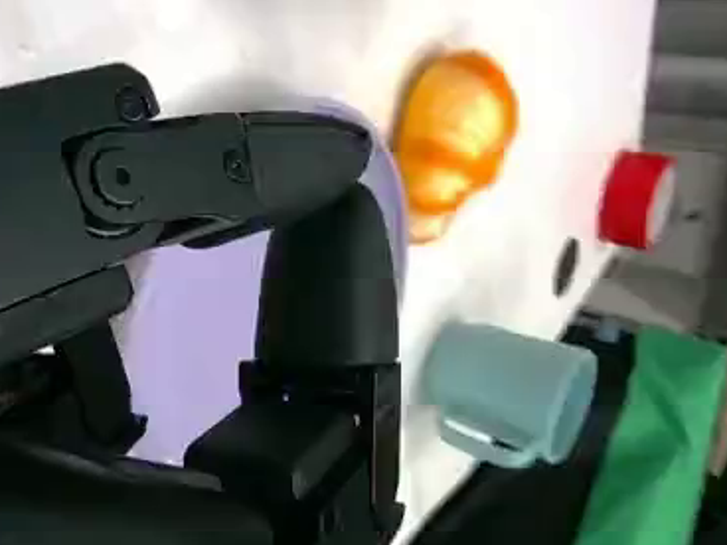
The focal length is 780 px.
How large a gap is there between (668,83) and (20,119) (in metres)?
2.322

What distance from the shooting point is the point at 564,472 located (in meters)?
1.049

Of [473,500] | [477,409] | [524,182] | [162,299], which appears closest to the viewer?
[162,299]

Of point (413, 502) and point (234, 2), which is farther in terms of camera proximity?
point (413, 502)

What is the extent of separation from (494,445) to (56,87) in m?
0.451

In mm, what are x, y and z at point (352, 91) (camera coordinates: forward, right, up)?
(384, -6, 86)

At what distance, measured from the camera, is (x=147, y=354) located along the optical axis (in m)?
0.286

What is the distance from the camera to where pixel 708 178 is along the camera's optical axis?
211.8 centimetres

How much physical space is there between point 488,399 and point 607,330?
851 millimetres

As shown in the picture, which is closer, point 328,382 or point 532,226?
point 328,382

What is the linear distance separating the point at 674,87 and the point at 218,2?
2.116 meters

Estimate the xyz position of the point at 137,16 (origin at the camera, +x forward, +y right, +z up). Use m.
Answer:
(0.259, -0.075, 0.085)

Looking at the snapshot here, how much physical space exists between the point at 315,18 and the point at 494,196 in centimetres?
25.4

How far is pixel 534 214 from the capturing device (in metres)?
0.646

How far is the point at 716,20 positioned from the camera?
236.6 cm

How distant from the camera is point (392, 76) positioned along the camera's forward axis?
410 mm

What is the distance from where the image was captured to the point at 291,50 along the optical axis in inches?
13.20

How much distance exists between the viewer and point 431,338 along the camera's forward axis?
0.525m

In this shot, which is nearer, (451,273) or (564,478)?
(451,273)

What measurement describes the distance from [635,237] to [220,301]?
606 mm

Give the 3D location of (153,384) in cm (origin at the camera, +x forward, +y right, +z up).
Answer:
(29.3, -8.2, -4.3)

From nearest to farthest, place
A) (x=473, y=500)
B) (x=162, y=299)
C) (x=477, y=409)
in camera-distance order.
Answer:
(x=162, y=299) < (x=477, y=409) < (x=473, y=500)

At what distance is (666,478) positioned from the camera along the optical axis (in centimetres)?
106.1
